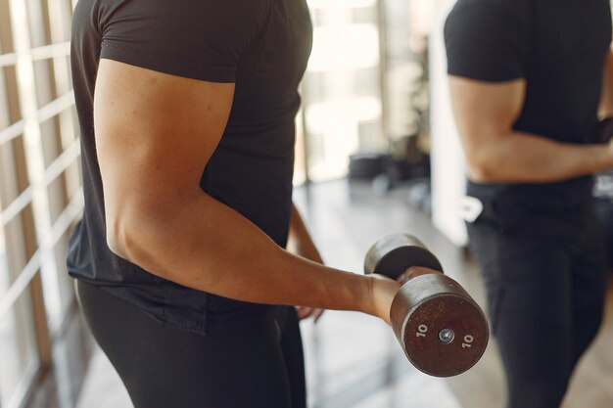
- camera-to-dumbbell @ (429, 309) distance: 1.20m.
